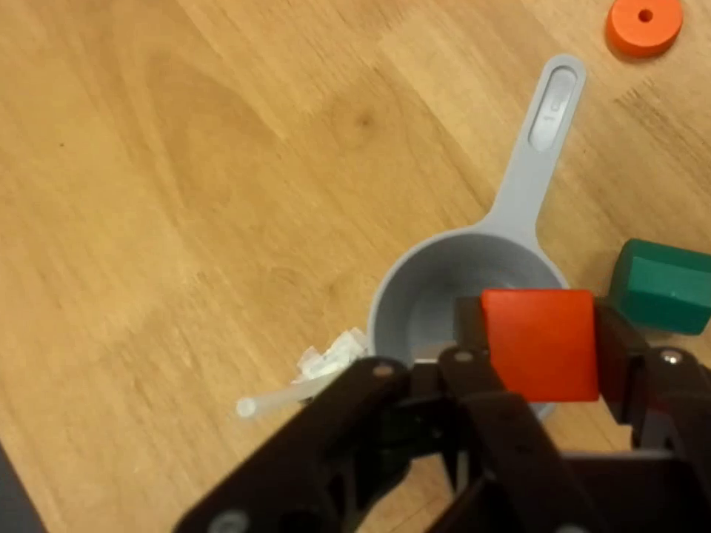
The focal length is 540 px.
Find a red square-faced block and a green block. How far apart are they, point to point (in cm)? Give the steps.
Red square-faced block: at (538, 320), depth ≈ 16.0 cm
Green block: at (666, 276), depth ≈ 23.4 cm
Difference across the image ≈ 7.0 cm
Depth difference = 23.4 − 16.0 = 7.4 cm
Straight-line distance = √(difference across the image² + depth difference²) = √(7.0² + 7.4²) = 10.2 cm
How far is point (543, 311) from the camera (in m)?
0.160
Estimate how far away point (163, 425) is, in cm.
28.7
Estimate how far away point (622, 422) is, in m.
0.140
